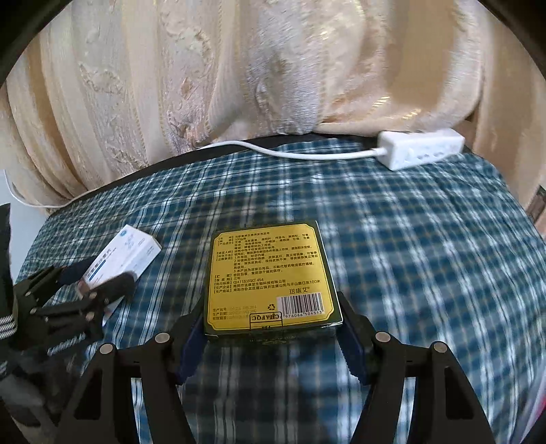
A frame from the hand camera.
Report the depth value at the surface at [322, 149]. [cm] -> 27.6 centimeters
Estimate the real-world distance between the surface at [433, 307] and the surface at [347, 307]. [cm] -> 8.7 centimeters
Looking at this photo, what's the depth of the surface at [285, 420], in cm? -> 9.2 centimeters
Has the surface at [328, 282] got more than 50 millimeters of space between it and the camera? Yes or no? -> yes
